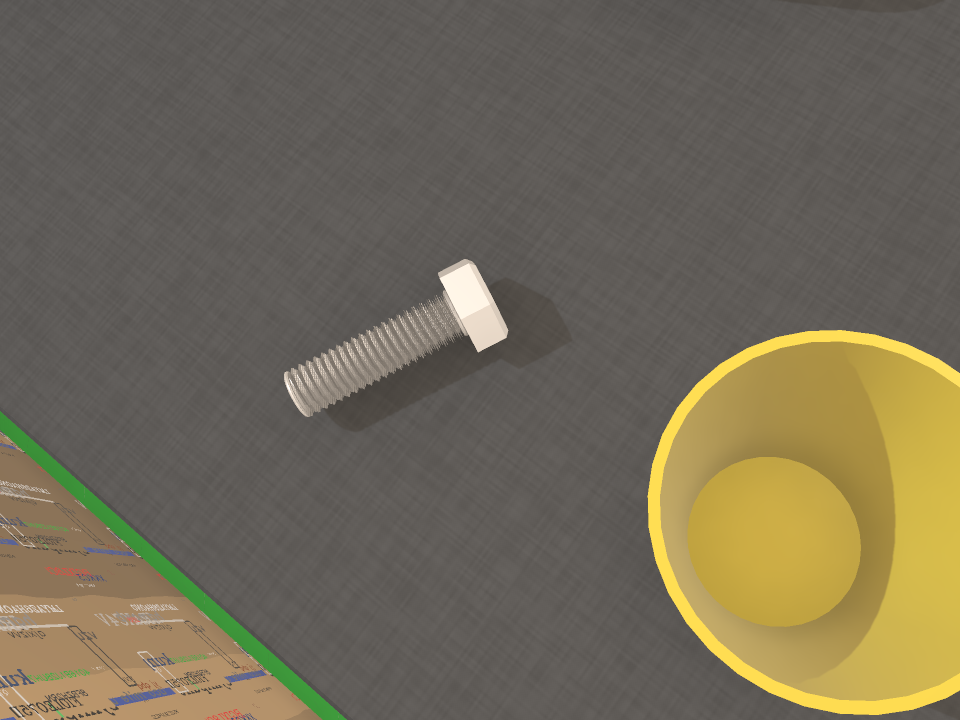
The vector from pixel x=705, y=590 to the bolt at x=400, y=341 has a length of fourteen centimetres.
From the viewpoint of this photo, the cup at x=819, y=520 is thirty-one centimetres away.
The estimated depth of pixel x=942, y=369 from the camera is twenty-two centimetres.
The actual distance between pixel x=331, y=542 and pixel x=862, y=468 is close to nineteen centimetres.
